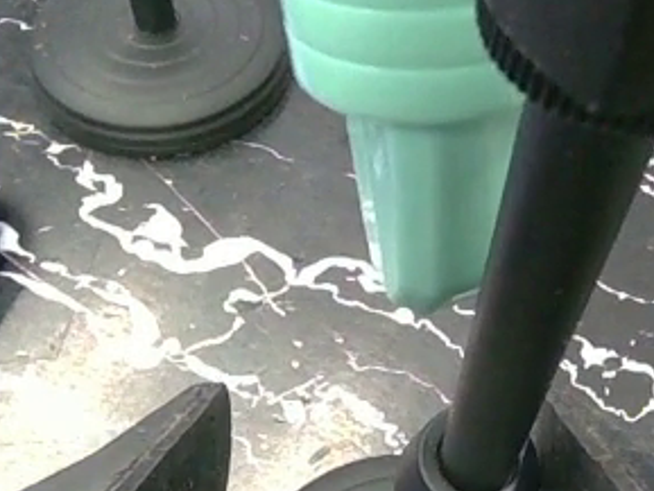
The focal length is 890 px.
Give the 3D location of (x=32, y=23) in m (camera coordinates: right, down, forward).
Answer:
(-0.129, -0.097, 0.407)

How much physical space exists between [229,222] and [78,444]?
10.0cm

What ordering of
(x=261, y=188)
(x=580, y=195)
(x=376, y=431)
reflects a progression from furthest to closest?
(x=261, y=188)
(x=376, y=431)
(x=580, y=195)

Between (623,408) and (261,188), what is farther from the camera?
(261,188)

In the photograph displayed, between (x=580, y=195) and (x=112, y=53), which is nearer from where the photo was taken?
(x=580, y=195)

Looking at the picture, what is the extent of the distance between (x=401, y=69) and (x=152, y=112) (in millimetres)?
278

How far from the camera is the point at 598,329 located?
315 mm

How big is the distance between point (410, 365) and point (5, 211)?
0.17 meters

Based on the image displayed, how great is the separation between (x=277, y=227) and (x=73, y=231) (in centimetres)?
7.6

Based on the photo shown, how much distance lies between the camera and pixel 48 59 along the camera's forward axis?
1.216 ft

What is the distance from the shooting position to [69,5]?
0.39 meters

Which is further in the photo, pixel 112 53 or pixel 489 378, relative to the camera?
pixel 112 53

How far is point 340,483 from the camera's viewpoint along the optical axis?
0.28 meters

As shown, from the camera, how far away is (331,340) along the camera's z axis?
314 mm

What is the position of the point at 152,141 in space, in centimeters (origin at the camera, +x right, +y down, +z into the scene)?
(-6.8, -4.0, 35.7)

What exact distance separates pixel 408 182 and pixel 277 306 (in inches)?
8.83

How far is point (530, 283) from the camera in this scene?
86 millimetres

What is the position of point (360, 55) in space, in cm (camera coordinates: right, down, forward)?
(0.4, -1.9, 9.0)

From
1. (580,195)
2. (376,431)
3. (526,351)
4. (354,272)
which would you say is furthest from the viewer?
(354,272)

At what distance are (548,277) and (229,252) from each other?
0.848 ft

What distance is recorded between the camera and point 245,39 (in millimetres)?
375

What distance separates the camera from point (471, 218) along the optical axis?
10.4 cm

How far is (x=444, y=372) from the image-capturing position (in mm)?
306
